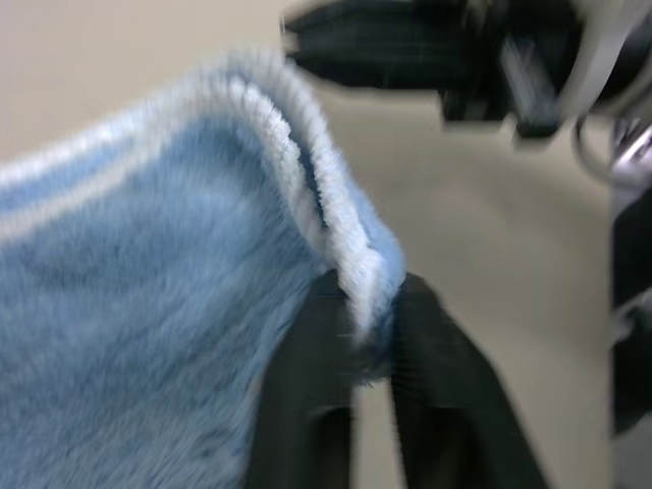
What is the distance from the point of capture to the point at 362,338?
0.243ft

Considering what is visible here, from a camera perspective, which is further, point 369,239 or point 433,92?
point 433,92

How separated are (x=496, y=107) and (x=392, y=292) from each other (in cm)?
12.4

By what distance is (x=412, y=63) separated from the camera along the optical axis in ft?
0.48

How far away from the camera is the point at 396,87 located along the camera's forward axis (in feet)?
0.50

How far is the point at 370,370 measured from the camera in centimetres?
7.6

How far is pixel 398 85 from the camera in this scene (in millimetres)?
151

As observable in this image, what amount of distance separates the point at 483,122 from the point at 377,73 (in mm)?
58

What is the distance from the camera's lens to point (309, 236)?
0.299ft

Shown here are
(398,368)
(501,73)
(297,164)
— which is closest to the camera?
(398,368)

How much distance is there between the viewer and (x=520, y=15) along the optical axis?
136 mm

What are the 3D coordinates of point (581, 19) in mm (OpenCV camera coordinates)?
(88, -79, 137)

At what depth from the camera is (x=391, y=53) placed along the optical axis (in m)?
0.14

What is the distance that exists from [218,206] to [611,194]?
275 millimetres

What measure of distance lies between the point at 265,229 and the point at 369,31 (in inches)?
3.66

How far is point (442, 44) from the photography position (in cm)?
14.9

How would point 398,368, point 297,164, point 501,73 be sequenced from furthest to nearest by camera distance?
point 501,73 > point 297,164 > point 398,368

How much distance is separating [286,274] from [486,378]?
2.04 inches

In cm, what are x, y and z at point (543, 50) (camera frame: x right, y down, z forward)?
(7.7, -6.9, 14.0)

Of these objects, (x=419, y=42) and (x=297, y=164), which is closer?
(x=297, y=164)

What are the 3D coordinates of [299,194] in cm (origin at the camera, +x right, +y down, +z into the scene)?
(-0.6, -1.2, 9.5)

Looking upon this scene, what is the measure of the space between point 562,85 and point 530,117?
0.129 ft

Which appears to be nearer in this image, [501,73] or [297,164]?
[297,164]
